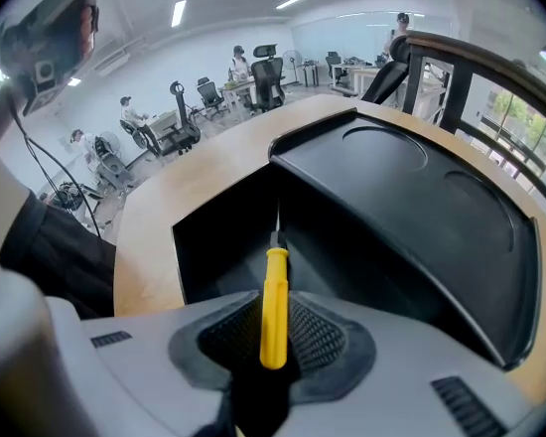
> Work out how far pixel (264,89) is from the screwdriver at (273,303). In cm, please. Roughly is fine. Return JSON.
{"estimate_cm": 234}
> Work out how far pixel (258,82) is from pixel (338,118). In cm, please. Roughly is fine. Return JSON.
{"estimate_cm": 214}
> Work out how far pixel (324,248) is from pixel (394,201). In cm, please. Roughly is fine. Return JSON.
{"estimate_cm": 8}
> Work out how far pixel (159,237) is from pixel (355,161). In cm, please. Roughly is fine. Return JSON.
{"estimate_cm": 30}
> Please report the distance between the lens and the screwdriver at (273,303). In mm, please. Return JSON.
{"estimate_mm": 103}
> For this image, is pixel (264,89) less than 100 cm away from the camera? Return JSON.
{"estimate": false}
